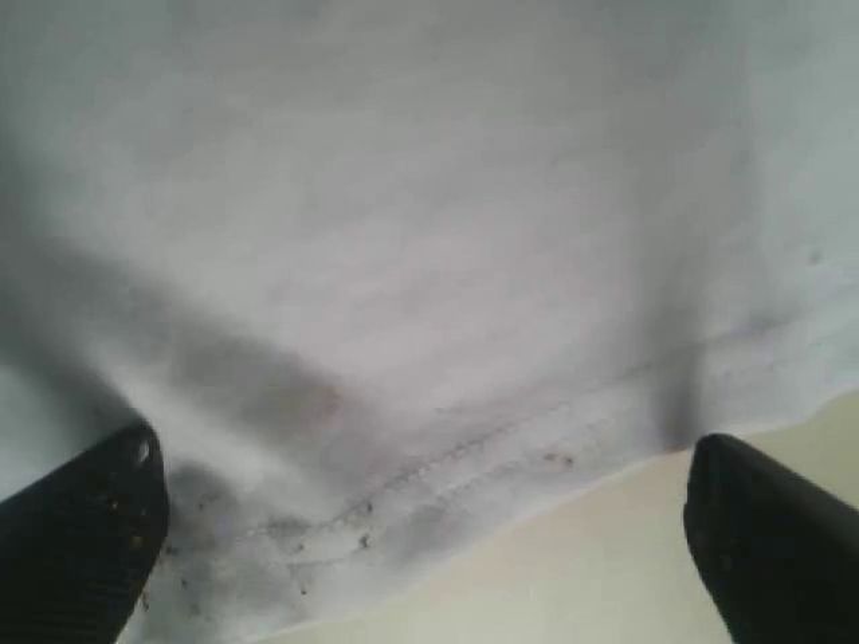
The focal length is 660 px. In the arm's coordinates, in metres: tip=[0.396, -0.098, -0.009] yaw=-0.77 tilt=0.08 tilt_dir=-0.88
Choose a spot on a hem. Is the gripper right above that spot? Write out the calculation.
Hem: pixel (443, 470)
Spot straight below the gripper: (418, 426)
Offset right in the picture ≈ 0.006 m
Offset up in the picture ≈ -0.010 m
Picture right, in the arm's axes = (cos(yaw), sin(yaw)) = (cos(-0.77), sin(-0.77)) = (0.718, -0.696)
Picture up, in the arm's axes = (-sin(yaw), cos(yaw)) = (0.696, 0.718)
Move = offset right × picture right + offset up × picture up = 0.006 × (0.718, -0.696) + (-0.010) × (0.696, 0.718) = (-0.003, -0.011) m
Target = tip + move = (0.396, -0.098) + (-0.003, -0.011) = (0.393, -0.109) m
Distance to move = √((-0.003)² + (-0.011)²) = 0.011 m
Lined up (within 0.02 m)? 0.011 < 0.02, so yes
